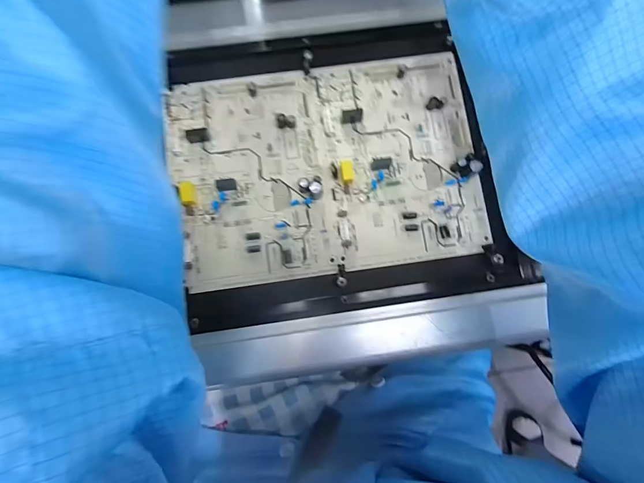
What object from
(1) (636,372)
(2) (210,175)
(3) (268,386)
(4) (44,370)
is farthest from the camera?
(3) (268,386)

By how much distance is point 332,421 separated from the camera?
1.441 ft

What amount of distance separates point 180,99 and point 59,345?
278mm

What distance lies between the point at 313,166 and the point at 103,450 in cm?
26.8

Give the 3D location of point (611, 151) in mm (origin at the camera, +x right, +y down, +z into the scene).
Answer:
(149, -47, 183)

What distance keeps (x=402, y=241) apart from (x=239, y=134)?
186mm

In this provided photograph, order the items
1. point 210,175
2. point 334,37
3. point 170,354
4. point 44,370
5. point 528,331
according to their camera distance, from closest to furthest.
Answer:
point 44,370 < point 170,354 < point 528,331 < point 210,175 < point 334,37

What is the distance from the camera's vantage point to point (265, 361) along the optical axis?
31.7 centimetres

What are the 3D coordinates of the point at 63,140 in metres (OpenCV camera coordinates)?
(-0.105, -0.041, 0.144)

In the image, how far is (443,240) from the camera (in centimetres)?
33.2

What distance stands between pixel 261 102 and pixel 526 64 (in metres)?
0.234

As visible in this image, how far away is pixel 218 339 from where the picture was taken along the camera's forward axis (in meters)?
0.309

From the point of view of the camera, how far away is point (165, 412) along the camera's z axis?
0.187 meters

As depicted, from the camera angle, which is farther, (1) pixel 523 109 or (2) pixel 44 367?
(1) pixel 523 109

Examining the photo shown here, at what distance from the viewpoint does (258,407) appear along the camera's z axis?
47.5cm

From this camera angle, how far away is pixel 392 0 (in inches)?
13.73

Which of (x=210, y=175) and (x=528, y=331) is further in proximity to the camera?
(x=210, y=175)

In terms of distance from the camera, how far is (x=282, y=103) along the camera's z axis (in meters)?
0.348

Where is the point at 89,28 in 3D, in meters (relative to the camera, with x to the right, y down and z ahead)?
(-0.105, -0.096, 0.160)

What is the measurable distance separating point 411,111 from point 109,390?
32.9cm

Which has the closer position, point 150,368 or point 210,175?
point 150,368

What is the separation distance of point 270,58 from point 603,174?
0.320 m

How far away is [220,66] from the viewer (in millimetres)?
365
